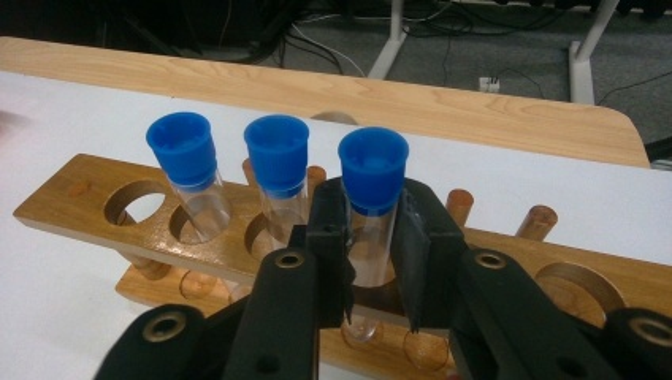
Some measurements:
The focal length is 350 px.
What is the longest measurement of the blue cap near (374, 146)? Answer in metres. Roughly is fine. Reply in plain English.
=> 0.02 m end to end.
Taking depth into account, what's the distance between the blue cap near (374, 146) and the blue-capped tube near (181, 143)? Answer in metres. Roughly is fine. Reply in plain English.
=> Best guess: 0.05 m.
Please tell me the depth of the blue-capped tube near (181, 143) as seen from the camera. Answer in metres. Roughly is fine. Reply in plain English.
=> It's roughly 0.09 m from the lens.
How far away does the blue cap near (374, 146) sit from the point where this was shot? Answer in metres. Roughly is fine. Reply in plain English.
=> The depth is 0.07 m.
Tell me if the blue-capped tube near (181, 143) would slide into a 0.03 m opening without touching the sides. Write 1 for yes and 0 for no.
=> 1
Could a parallel gripper set to 0.023 m close around the blue cap near (374, 146)? Write 1 for yes and 0 for no.
=> 1
